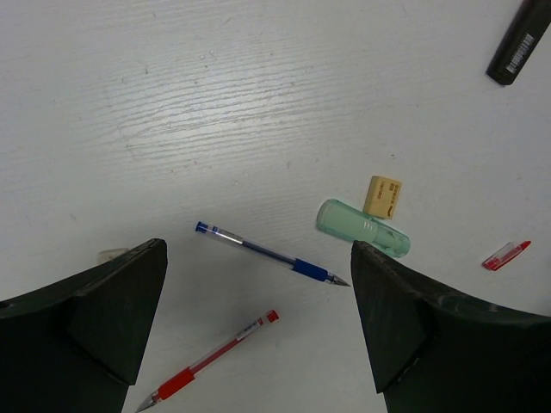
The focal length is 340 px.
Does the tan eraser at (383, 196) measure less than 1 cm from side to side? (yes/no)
no
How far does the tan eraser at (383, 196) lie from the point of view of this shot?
about 27.5 cm
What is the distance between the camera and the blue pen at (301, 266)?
about 27.7 cm
